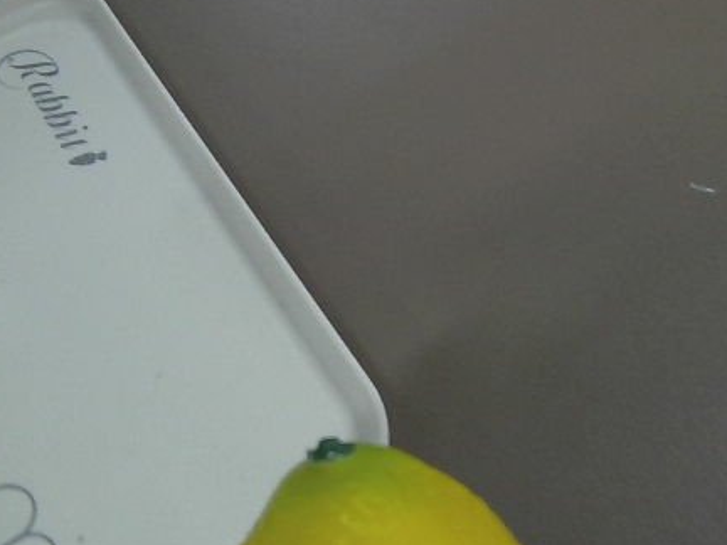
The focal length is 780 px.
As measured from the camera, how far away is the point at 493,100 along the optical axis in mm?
353

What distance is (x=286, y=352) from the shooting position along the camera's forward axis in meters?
0.298

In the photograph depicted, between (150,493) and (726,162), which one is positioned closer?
(150,493)

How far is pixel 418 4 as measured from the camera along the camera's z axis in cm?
38.3

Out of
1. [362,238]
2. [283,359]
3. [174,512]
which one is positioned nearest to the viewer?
[174,512]

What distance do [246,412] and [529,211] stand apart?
14.1 cm

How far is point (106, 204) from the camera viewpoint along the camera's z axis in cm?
33.3

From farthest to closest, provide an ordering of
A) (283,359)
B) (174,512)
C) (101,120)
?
1. (101,120)
2. (283,359)
3. (174,512)

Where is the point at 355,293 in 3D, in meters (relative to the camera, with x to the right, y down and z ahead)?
(-0.003, 0.008, 0.310)

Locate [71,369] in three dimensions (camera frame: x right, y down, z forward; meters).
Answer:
(-0.113, 0.037, 0.297)

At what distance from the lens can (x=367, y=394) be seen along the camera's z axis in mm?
277

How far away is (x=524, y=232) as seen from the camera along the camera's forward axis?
32.1cm

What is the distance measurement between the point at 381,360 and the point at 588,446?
0.261 feet

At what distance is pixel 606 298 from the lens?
1.003 ft

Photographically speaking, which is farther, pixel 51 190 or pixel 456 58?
pixel 456 58

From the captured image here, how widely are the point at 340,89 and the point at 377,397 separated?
15.4cm

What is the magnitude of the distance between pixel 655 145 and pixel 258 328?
18.6 cm

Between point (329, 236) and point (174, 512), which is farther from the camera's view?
point (329, 236)

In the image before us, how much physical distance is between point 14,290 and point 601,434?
9.27 inches

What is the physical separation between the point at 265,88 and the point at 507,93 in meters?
0.112

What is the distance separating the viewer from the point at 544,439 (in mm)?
281

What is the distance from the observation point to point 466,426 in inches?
11.18

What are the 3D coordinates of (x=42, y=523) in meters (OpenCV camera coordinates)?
(-0.112, 0.088, 0.271)
